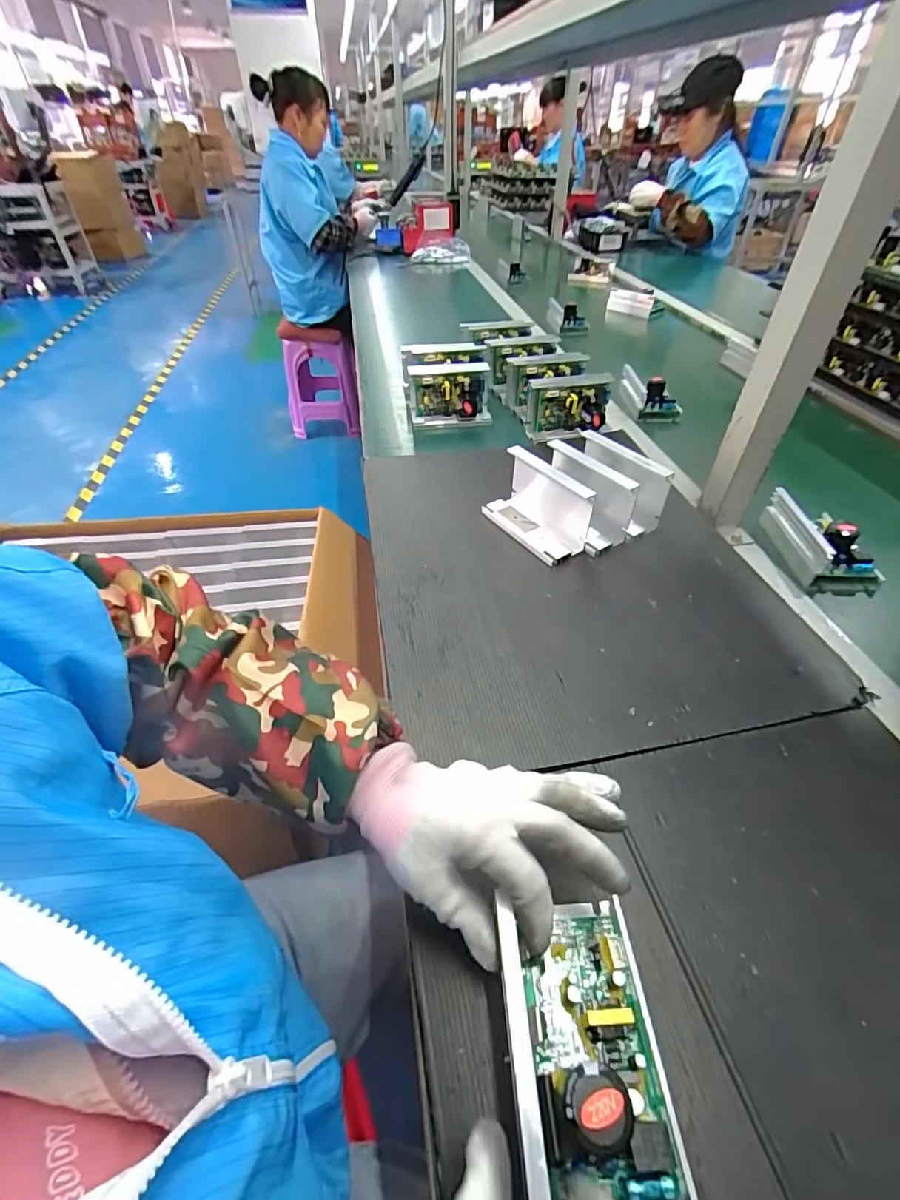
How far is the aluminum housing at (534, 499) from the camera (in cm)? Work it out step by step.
Endpoints: (511, 447), (582, 551)
Physical size ≈ 14.6 cm
Apparent size = √((582 − 511)² + (551 − 447)²) = 126 px
Focal length ≈ 500 px
Depth = focal length × physical size ÷ apparent size = 500 × 14.6 ÷ 126 = 57.9 cm
